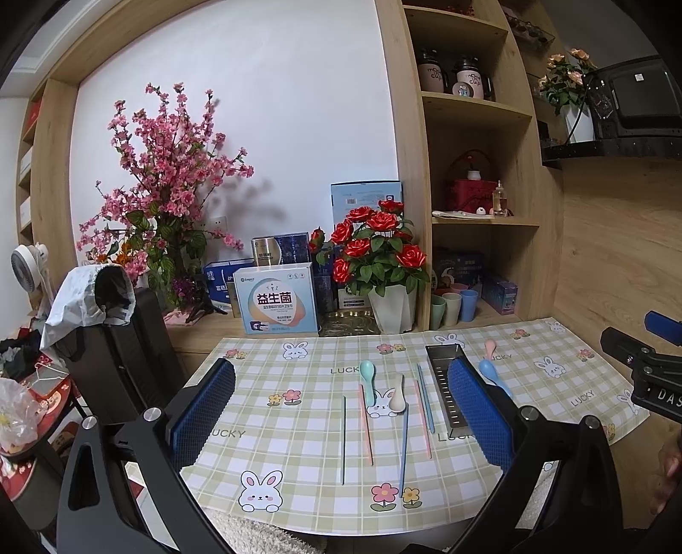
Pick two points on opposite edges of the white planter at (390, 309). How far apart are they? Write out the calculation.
Actual size ≈ 13.5 cm
Opposite edges: (372, 309), (414, 309)
Size in the image = 414 - 372 = 42 px
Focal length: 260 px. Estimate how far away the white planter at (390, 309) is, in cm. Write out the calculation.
Distance = focal length × actual size / size in the image = 260 × 13.5 / 42 = 83.6 cm
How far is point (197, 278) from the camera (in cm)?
104.3
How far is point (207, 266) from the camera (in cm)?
107.9
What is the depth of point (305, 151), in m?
0.99
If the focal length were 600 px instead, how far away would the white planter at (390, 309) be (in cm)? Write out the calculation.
Distance = focal length × actual size / size in the image = 600 × 13.5 / 42 = 192.9 cm
